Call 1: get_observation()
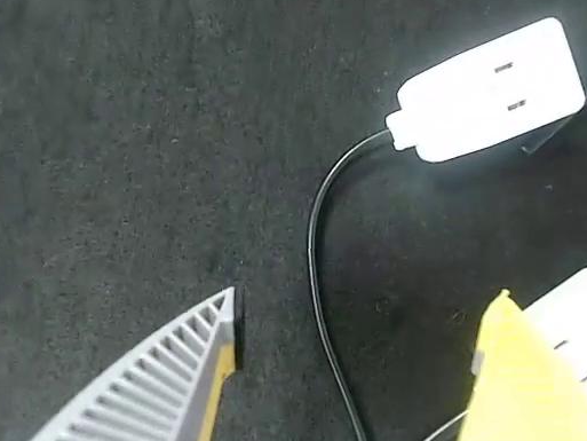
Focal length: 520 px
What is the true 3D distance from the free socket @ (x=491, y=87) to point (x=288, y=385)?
Approx. 0.111 m.
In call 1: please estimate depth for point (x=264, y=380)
Approx. 0.166 m.
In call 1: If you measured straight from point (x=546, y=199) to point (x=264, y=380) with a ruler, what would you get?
Approx. 0.110 m.
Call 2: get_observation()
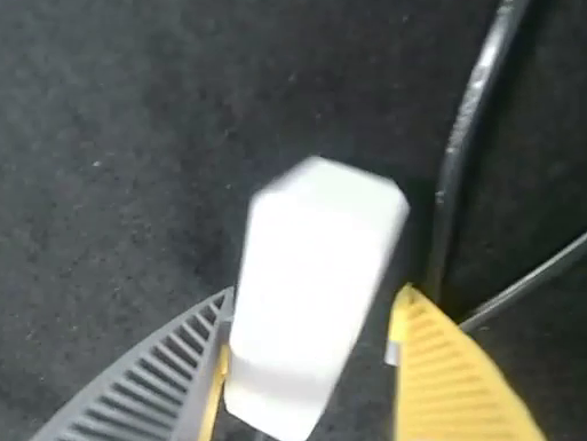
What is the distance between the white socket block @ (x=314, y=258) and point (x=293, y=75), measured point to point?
Approx. 0.035 m.
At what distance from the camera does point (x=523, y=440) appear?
Approx. 0.082 m.
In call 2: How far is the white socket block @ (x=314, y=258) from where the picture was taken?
Approx. 0.089 m.
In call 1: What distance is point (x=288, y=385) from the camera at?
Approx. 0.166 m.
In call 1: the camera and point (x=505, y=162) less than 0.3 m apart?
Yes.
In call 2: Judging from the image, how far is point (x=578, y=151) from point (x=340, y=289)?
Approx. 0.051 m.
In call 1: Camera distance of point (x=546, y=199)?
Approx. 0.178 m.
